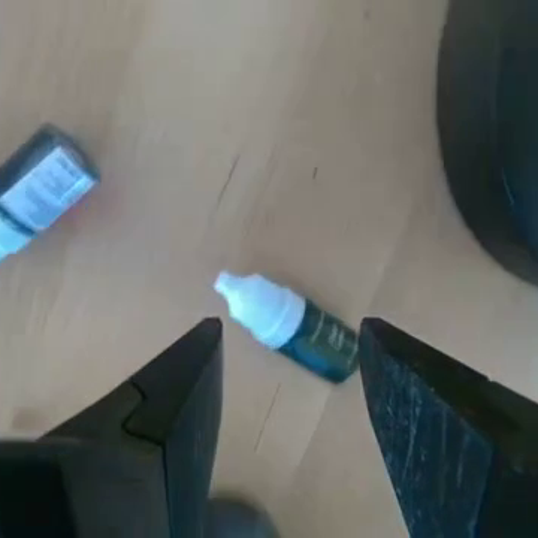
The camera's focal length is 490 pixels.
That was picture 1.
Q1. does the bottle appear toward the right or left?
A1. Left.

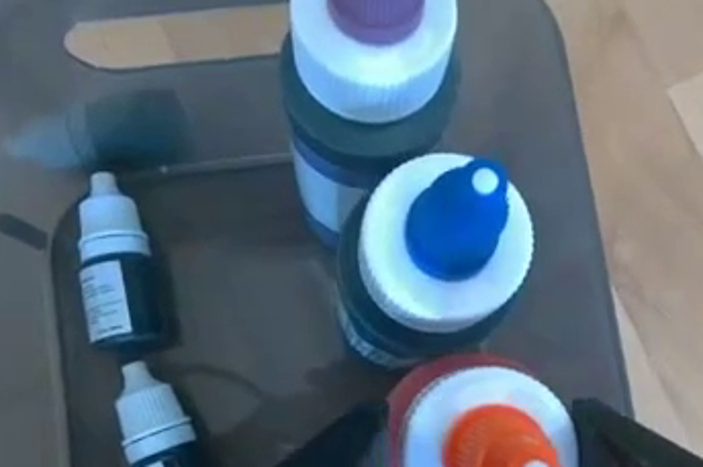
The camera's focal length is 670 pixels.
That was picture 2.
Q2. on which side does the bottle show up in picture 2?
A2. Left.

